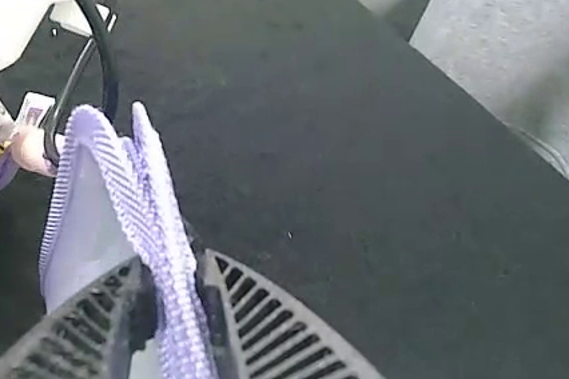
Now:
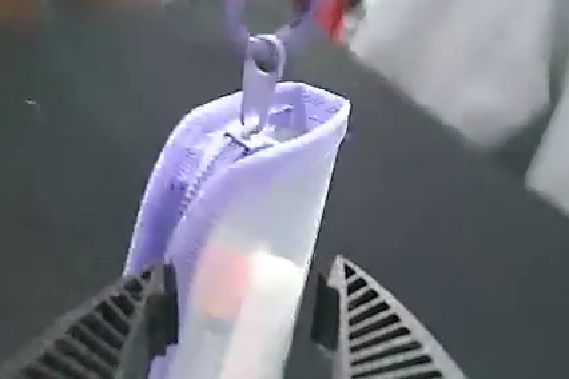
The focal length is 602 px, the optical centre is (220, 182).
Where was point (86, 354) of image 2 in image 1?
on the gripper
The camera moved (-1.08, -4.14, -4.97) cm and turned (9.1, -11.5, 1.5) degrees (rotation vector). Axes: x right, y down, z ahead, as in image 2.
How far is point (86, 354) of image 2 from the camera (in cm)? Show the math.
Same point in image 1: it moves with the camera, so can't triangulate
Depth ≈ 10.3 cm
